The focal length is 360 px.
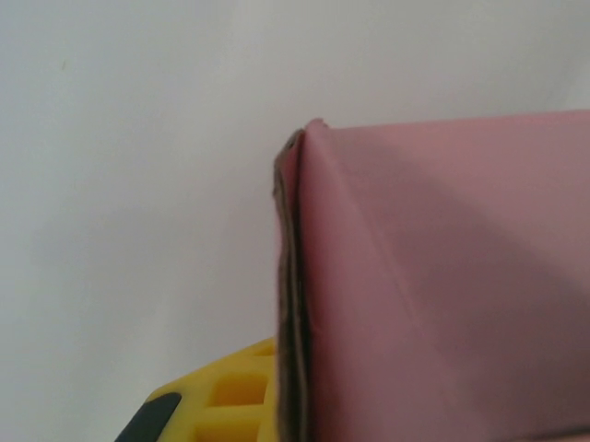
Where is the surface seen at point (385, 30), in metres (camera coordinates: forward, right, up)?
(0.182, 0.048, 0.096)

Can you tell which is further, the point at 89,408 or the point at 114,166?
the point at 89,408

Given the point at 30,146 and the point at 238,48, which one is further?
the point at 30,146

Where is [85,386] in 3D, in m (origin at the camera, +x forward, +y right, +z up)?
(0.267, -0.154, -0.123)

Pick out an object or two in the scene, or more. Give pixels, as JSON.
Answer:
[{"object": "pink card", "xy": [442, 276]}]

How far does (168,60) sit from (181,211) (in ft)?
0.299

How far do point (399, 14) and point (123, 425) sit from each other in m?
0.320

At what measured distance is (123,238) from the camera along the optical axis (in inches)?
9.46

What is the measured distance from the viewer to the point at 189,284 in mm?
231

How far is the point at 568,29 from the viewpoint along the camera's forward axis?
0.530ft

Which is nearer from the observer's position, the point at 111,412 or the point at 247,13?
the point at 247,13

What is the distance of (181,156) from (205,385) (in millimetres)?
177

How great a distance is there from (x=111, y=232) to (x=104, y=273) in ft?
0.100

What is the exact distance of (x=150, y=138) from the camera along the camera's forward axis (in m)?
0.225

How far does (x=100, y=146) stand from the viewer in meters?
0.236

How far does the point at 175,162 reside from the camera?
22.3 centimetres

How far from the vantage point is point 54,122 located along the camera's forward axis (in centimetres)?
24.3

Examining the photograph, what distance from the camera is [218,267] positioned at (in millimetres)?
224
